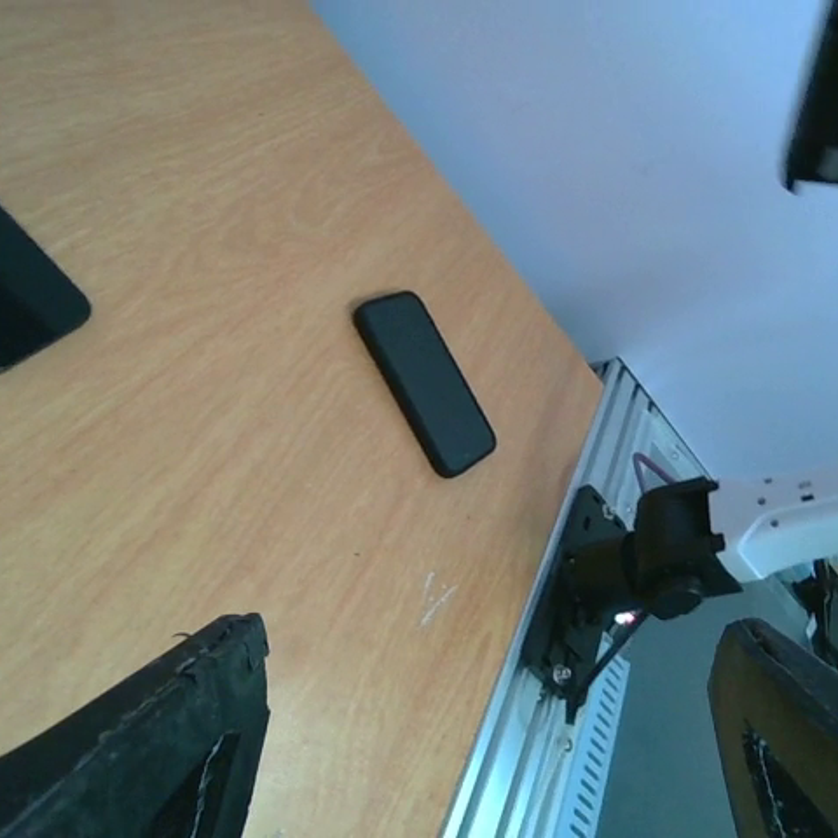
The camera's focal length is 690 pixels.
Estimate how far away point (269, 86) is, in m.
0.55
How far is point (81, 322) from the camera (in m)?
0.36
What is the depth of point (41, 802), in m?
0.05
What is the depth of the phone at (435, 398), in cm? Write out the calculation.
Real size ≈ 14.8 cm
Endpoints: (380, 297), (471, 464)
Apparent size = sqrt((471 - 380)^2 + (464 - 297)^2) = 190 px
Distance = focal length * real size / apparent size = 690 * 14.8 / 190 = 53.7 cm
